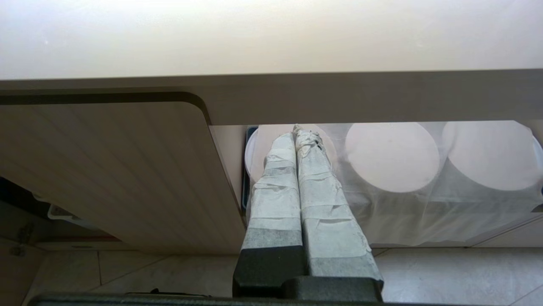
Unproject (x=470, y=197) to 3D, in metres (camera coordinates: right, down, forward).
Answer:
(0.491, 0.105, 0.668)

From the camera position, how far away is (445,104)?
33.5cm

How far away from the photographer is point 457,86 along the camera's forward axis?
0.304m

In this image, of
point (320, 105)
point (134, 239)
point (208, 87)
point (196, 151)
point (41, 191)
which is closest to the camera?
point (208, 87)

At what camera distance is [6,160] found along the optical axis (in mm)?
422

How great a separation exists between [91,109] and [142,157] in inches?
4.57

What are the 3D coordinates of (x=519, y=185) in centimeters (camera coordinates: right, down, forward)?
(60.4, 7.5, 65.6)

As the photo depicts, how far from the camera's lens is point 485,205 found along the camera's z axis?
2.214ft

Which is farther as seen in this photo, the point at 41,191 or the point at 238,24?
the point at 41,191

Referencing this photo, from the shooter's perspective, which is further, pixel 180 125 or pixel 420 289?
pixel 420 289

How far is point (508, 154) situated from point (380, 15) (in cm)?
62.2

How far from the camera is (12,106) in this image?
31.8cm

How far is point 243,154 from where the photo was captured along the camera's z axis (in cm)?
73.0

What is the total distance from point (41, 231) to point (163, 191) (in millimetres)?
819

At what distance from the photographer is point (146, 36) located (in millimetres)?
318

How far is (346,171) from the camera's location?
0.702 metres

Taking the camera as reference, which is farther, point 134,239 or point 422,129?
point 134,239

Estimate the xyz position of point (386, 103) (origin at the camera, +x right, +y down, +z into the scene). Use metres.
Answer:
(0.138, -0.063, 0.330)

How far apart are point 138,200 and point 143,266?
612mm

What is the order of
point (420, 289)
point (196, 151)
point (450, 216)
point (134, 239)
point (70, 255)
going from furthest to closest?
point (70, 255) → point (420, 289) → point (134, 239) → point (450, 216) → point (196, 151)

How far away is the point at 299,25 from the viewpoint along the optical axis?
32.5cm

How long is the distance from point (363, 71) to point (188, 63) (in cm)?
18.5
